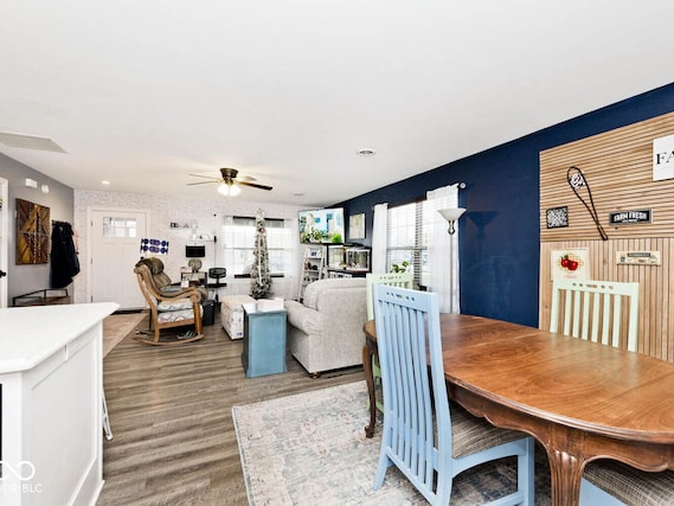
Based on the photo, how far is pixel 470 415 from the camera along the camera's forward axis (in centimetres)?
137

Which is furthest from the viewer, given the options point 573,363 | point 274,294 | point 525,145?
point 274,294

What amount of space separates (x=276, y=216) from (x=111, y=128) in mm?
4522

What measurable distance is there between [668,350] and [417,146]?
2594 millimetres

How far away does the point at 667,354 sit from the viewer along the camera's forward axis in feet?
6.49

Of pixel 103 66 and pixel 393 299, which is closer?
pixel 393 299

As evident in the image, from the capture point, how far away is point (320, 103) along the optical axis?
230cm

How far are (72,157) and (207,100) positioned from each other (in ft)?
8.62

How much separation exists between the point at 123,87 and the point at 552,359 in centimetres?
302

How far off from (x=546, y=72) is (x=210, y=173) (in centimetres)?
403

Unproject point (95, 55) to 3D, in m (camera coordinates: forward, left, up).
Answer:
(1.77, 1.38, 1.13)

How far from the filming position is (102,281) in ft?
19.7

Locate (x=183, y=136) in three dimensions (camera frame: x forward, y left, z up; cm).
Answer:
(301, 150, 114)

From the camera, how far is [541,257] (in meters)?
2.72

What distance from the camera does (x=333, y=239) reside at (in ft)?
20.7

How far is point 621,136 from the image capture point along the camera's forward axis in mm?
2196

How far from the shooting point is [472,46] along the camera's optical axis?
163 cm

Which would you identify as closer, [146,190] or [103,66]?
[103,66]

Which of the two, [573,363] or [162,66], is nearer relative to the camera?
[573,363]

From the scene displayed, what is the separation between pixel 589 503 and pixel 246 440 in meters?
1.79

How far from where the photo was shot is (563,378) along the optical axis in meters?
1.13

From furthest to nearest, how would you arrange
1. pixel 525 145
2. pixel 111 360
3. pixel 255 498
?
pixel 111 360
pixel 525 145
pixel 255 498

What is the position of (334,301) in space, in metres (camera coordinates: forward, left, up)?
(2.97, 0.02, -0.48)
